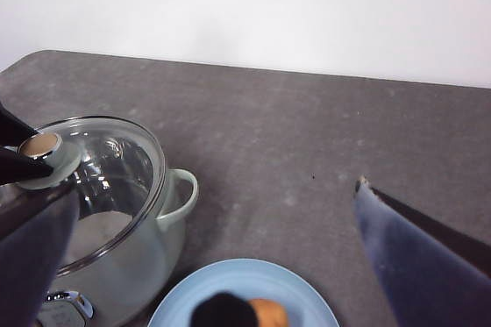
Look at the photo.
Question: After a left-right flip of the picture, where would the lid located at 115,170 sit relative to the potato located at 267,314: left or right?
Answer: right

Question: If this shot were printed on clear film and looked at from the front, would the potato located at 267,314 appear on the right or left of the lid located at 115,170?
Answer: right

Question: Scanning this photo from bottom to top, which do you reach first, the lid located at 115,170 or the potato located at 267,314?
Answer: the potato

